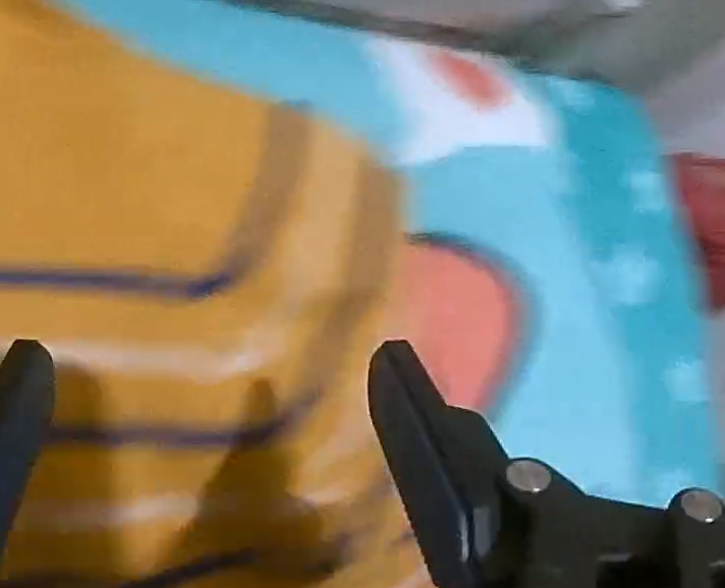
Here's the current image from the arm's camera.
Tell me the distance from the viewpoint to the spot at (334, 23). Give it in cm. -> 34.2 cm
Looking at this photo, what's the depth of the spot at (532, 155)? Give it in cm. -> 40.9 cm
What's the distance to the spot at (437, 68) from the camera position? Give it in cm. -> 38.0 cm
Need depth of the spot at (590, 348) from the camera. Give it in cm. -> 39.7 cm
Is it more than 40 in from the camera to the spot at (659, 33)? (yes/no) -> No
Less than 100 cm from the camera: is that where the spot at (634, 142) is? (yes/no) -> Yes
